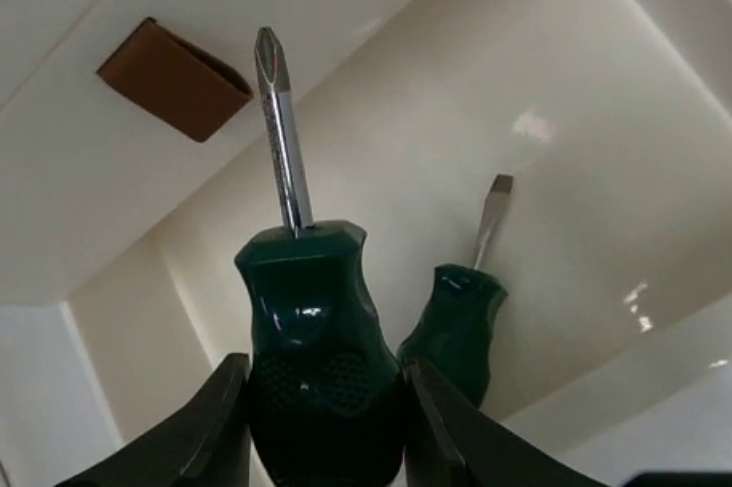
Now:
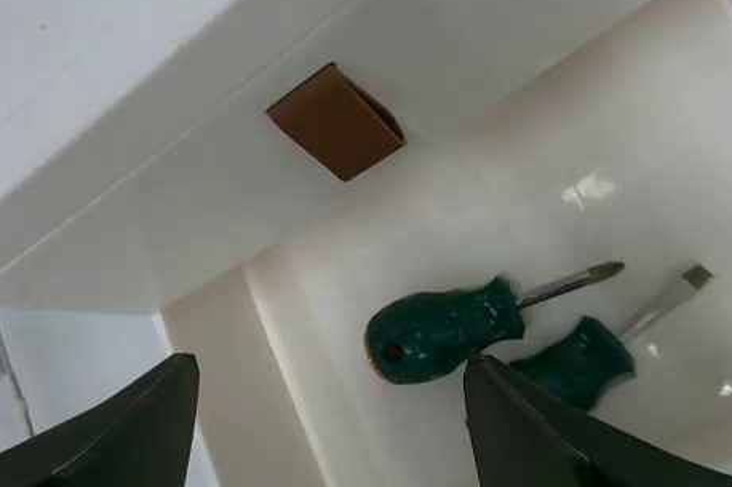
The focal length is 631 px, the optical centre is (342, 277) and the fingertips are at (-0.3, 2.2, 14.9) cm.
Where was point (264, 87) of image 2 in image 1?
[86, 46]
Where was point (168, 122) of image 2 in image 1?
out of view
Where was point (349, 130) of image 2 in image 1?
[188, 88]
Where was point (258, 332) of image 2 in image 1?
[181, 316]
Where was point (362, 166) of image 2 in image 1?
[214, 126]
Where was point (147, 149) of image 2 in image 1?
out of view
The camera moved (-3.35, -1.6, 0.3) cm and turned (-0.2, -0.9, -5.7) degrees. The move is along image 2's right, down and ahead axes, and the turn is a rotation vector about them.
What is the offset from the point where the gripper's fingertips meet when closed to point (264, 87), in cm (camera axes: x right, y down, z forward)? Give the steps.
In image 1: (86, 46)
Lens distortion: small
With the camera's turn undone = (86, 46) rotated by (0.2, 0.9, 5.7) degrees = (121, 21)
Parallax in x = 121 − 264 = -143 px
Pixels from centre = 121 − 342 = -221 px
Depth = (focal length × move right − pixels from centre × move ahead) ÷ parallax = (631 × (-3.35) − (-221) × 0.3) ÷ (-143) = (-2113.85 − (-66.3)) ÷ (-143) = -2047.55 ÷ (-143) = 14.3 cm
Right of the camera = (x − centre x) × depth ÷ focal length = (264 − 342) × 14.3 ÷ 631 = -1.8 cm
Down from the camera = (y − centre y) × depth ÷ focal length = (87 − 277) × 14.3 ÷ 631 = -4.3 cm
From the fingertips = (right, down, depth) − fingertips = (-1.8, -4.3, 14.3) − (-0.3, 2.2, 14.9) = (-1.5, -6.5, -0.6) cm
Would closing now pinch that exact spot? no
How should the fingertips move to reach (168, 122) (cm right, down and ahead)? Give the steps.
In image 1: out of view, so can't triangulate
Depth ≈ 13.9 cm
Right of the camera = (x − centre x) × depth ÷ focal length = (168 − 342) × 13.9 ÷ 631 = -3.8 cm
Down from the camera = (y − centre y) × depth ÷ focal length = (122 − 277) × 13.9 ÷ 631 = -3.4 cm
From the fingertips = (right, down, depth) − fingertips = (-3.8, -3.4, 13.9) − (-0.3, 2.2, 14.9) = (-3.5, -5.6, -1.0) cm
Would closing now pinch that exact spot? no
